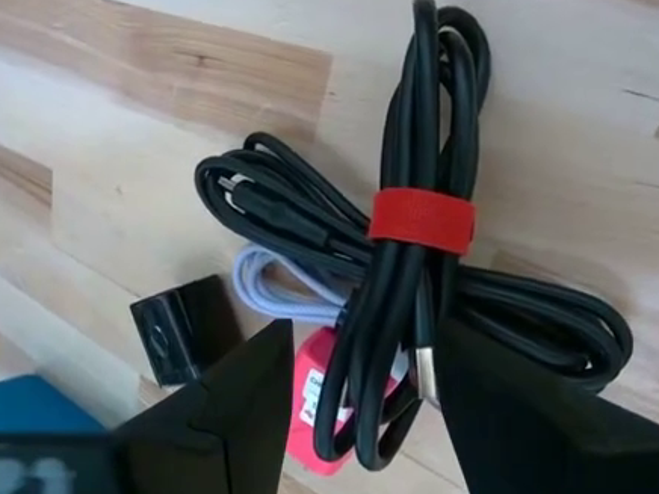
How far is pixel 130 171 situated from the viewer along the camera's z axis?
0.232m

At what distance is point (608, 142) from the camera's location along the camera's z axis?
135mm

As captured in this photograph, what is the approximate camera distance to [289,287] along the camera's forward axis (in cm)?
19.8

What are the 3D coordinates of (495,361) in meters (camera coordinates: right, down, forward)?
(0.028, 0.019, 0.083)

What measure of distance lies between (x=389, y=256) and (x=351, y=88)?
73 millimetres

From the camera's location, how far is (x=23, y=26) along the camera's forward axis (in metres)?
0.249

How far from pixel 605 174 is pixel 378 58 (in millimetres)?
78

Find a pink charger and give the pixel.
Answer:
(316, 413)

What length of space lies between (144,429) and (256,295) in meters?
0.126

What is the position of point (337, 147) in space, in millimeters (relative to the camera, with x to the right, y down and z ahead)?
(3, -35, 176)

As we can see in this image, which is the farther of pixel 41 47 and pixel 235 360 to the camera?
pixel 41 47

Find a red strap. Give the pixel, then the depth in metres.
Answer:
[420,219], 0.120 metres

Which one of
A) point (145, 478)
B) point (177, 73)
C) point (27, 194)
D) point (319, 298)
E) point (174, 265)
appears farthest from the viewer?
point (27, 194)

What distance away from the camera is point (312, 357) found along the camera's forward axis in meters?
0.163

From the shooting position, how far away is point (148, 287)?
0.242m

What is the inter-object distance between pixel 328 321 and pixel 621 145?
103 mm

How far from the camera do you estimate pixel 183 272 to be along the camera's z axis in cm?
22.7

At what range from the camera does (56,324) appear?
290 millimetres
